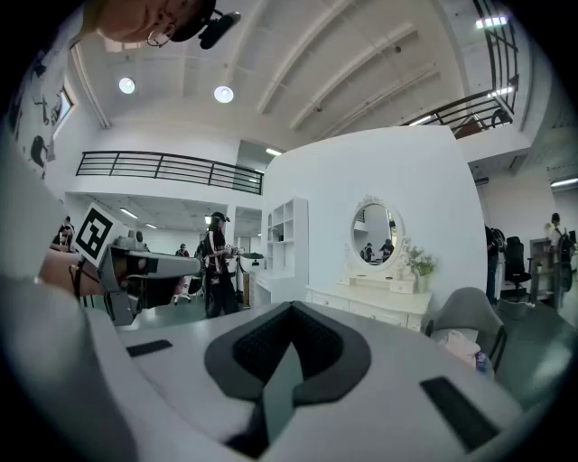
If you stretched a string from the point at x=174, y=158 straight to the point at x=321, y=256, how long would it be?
~4.54m.
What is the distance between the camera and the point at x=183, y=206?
~3.33m.
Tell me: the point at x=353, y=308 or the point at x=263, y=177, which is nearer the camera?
The point at x=353, y=308.
